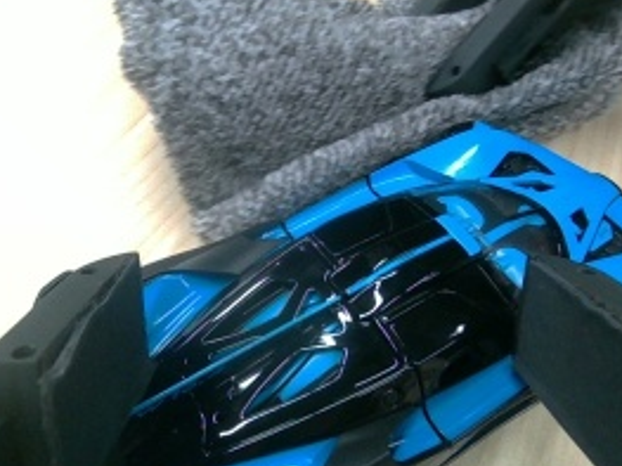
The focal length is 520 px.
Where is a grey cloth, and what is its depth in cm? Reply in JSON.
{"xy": [280, 69], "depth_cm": 13.1}
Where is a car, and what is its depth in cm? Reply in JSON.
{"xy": [332, 318], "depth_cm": 9.5}
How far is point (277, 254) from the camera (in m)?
0.108
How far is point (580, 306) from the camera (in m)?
0.073
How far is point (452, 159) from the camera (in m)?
0.131
